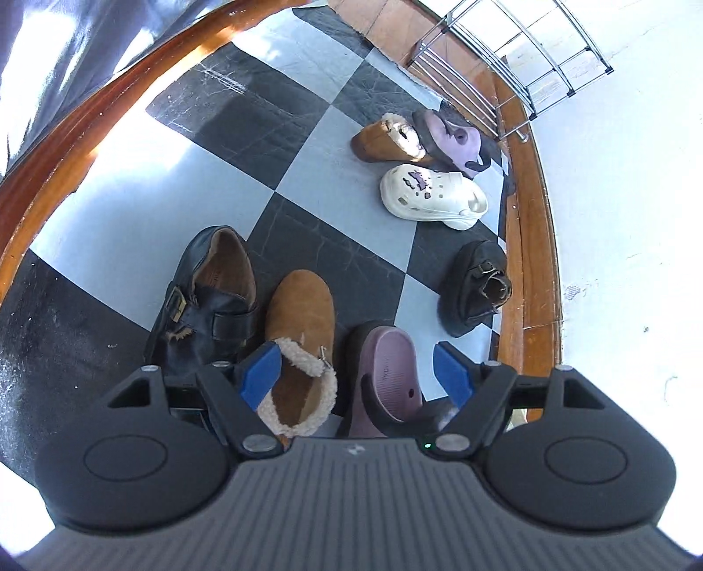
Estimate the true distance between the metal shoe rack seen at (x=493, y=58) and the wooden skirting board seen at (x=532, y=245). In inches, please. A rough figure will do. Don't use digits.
Twenty-six inches

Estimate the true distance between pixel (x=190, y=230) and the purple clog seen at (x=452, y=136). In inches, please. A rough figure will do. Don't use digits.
Twenty-one inches

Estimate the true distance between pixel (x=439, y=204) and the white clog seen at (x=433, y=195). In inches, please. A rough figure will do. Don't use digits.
One inch

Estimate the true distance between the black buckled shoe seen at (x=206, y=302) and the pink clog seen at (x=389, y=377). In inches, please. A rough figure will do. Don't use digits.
Eleven inches

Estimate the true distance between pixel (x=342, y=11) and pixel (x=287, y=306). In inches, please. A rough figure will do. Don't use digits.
Thirty-nine inches

